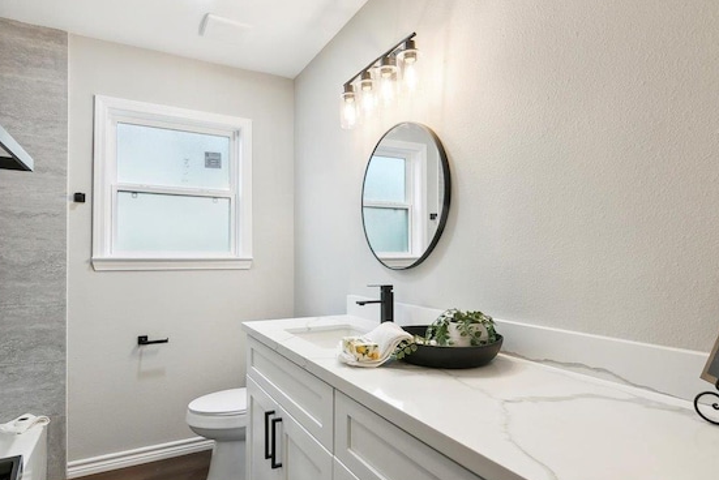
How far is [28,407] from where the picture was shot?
2122mm

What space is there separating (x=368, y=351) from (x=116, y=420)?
6.67ft

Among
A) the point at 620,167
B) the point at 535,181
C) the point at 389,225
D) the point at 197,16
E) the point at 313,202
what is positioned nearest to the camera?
the point at 620,167

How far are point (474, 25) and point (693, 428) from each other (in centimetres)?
133

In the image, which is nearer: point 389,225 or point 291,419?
point 291,419

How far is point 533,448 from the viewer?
65 cm

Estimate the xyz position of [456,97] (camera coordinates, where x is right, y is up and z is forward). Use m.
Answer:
(0.36, 0.53, 1.53)

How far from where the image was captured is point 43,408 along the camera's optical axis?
7.08 ft

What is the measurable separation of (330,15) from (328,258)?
4.35 ft

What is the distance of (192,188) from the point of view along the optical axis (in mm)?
2684

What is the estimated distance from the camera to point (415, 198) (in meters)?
1.70

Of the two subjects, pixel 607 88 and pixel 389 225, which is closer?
pixel 607 88

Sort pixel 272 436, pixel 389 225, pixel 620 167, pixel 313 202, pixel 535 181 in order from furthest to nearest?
pixel 313 202, pixel 389 225, pixel 272 436, pixel 535 181, pixel 620 167

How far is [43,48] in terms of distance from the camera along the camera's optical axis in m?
2.24

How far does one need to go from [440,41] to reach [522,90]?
1.62ft

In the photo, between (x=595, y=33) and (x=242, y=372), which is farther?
(x=242, y=372)

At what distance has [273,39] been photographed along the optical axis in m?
2.44

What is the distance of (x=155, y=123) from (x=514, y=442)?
2690 mm

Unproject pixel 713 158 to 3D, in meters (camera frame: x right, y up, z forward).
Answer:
(0.73, 0.17, 0.86)

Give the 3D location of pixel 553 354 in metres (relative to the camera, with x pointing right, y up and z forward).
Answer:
(0.54, -0.32, 1.13)

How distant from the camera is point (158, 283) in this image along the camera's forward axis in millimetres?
2492

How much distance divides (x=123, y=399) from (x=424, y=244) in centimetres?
205

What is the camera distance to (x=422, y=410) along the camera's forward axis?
80 cm
